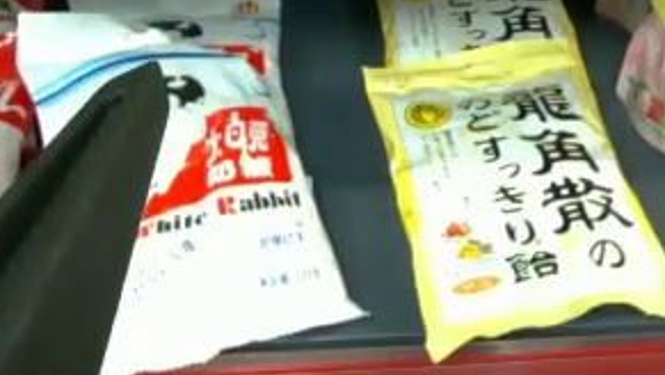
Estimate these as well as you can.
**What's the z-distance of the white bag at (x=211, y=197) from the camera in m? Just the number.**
0.339

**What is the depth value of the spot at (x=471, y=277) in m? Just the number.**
0.335

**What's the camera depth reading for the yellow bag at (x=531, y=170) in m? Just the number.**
0.365

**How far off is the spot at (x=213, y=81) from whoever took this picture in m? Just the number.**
0.362

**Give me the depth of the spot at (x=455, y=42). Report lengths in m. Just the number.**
0.435

